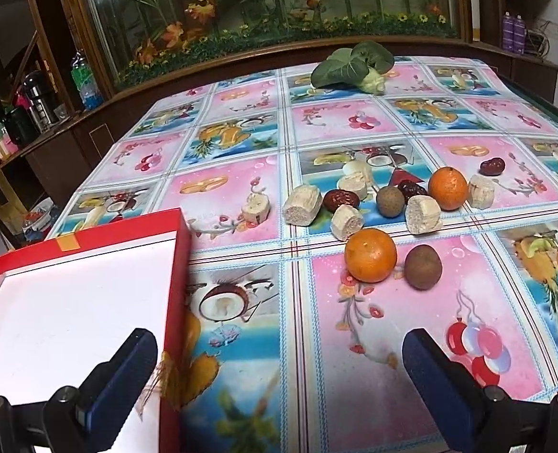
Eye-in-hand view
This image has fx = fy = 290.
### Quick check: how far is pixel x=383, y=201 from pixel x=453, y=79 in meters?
about 0.448 m

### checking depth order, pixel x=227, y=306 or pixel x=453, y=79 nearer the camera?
pixel x=227, y=306

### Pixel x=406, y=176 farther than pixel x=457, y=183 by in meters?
about 0.057 m

